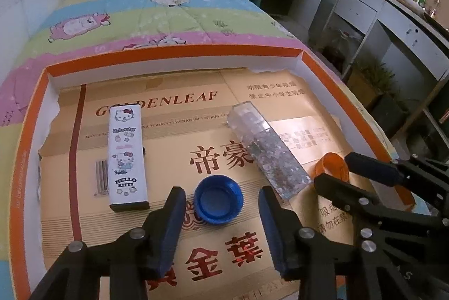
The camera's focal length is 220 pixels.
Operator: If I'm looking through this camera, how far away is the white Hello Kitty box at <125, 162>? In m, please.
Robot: 0.124 metres
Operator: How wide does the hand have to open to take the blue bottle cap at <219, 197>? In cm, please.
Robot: 3.0 centimetres
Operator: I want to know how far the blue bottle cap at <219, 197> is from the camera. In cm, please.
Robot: 13.3 centimetres
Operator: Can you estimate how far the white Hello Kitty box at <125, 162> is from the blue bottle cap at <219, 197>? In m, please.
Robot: 0.063 metres
